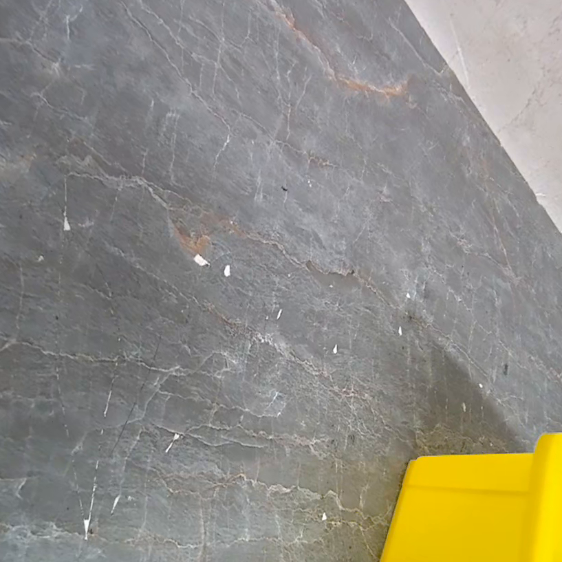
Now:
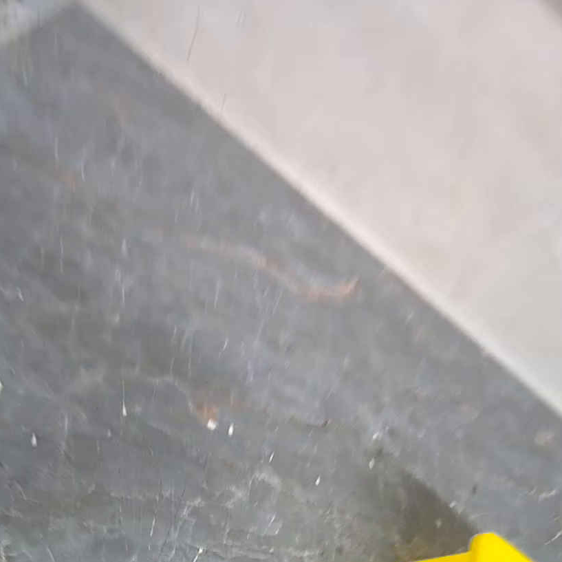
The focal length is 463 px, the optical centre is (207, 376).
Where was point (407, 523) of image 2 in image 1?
[431, 406]
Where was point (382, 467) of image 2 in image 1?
[412, 336]
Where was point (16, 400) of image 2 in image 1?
out of view
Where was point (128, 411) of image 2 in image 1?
[72, 225]
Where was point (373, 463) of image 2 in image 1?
[403, 330]
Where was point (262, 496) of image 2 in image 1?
[263, 366]
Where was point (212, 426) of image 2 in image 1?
[202, 261]
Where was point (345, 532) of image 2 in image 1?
[361, 415]
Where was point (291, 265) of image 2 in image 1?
[327, 35]
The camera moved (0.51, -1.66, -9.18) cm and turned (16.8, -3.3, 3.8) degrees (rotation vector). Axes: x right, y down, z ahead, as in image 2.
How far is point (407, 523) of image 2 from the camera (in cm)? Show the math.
In image 1: (431, 406)
Lens distortion: small, but non-square pixels can throw off triangulation
Depth ≈ 35.3 cm
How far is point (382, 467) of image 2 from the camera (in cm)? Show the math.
In image 1: (412, 336)
Lens distortion: small, but non-square pixels can throw off triangulation
Depth ≈ 36.3 cm
